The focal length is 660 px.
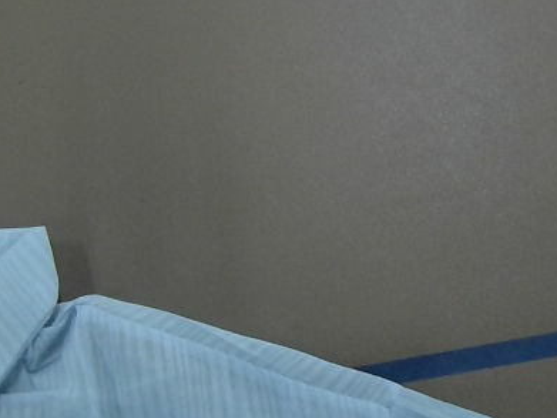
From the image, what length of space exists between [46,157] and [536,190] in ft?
0.81

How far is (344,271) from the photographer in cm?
30.3

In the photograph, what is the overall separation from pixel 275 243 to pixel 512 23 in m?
0.17

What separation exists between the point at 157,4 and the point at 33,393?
0.707ft

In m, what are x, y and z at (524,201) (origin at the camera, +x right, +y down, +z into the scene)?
(0.116, -0.003, 0.302)

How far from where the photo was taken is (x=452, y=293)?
0.956 ft

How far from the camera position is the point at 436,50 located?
34.1 cm

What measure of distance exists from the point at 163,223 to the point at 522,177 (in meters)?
0.17

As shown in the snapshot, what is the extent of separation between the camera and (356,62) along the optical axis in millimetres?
346

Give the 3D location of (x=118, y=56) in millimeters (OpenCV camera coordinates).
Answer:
(-88, -85, 371)

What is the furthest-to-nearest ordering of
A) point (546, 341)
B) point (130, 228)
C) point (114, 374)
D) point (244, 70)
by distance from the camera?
point (244, 70)
point (130, 228)
point (114, 374)
point (546, 341)

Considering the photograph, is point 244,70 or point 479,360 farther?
point 244,70

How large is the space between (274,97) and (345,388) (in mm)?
152

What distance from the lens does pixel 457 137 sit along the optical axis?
320mm

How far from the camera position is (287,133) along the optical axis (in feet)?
1.10

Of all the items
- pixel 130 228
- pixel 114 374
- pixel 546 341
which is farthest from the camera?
pixel 130 228

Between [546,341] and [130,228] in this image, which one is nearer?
[546,341]

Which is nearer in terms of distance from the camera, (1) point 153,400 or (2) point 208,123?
(1) point 153,400

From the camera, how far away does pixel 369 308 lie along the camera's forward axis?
0.29 meters

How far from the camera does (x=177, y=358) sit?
11.80 inches

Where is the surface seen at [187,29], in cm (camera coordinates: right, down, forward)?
(-5.1, -10.1, 37.1)

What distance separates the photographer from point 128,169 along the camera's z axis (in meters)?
0.34

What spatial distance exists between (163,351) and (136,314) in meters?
0.02
